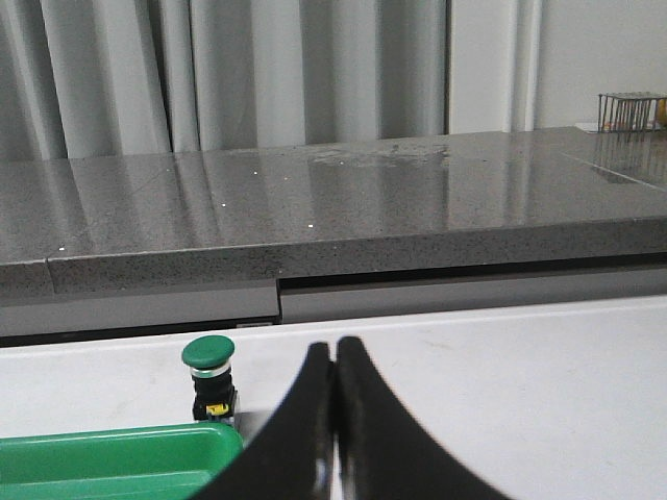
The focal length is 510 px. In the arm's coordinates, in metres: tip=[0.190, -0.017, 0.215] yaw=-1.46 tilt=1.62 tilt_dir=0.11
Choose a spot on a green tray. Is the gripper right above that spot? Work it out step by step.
Green tray: pixel (147, 463)
Spot straight below the gripper: below the picture
Offset right in the picture ≈ -0.149 m
Offset up in the picture ≈ 0.203 m
Picture right, in the arm's axes = (cos(yaw), sin(yaw)) = (cos(-1.46), sin(-1.46)) = (0.111, -0.994)
Picture up, in the arm's axes = (-sin(yaw), cos(yaw)) = (0.994, 0.111)
Move = offset right × picture right + offset up × picture up = -0.149 × (0.111, -0.994) + 0.203 × (0.994, 0.111) = (0.185, 0.171) m
Goal = tip + move = (0.190, -0.017) + (0.185, 0.171) = (0.375, 0.154) m
Length of the move = √(0.185² + 0.171²) = 0.252 m
Lined up (within 0.02 m)? 0.252 ≥ 0.02, so no
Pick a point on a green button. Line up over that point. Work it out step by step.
Green button: pixel (210, 351)
Spot straight below the gripper: below the picture
Offset right in the picture ≈ -0.103 m
Offset up in the picture ≈ 0.235 m
Picture right, in the arm's axes = (cos(yaw), sin(yaw)) = (cos(-1.46), sin(-1.46)) = (0.111, -0.994)
Picture up, in the arm's axes = (-sin(yaw), cos(yaw)) = (0.994, 0.111)
Move = offset right × picture right + offset up × picture up = -0.103 × (0.111, -0.994) + 0.235 × (0.994, 0.111) = (0.222, 0.128) m
Goal = tip + move = (0.190, -0.017) + (0.222, 0.128) = (0.412, 0.111) m
Length of the move = √(0.222² + 0.128²) = 0.256 m
Lined up before the move (within 0.02 m)? 0.256 ≥ 0.02, so no
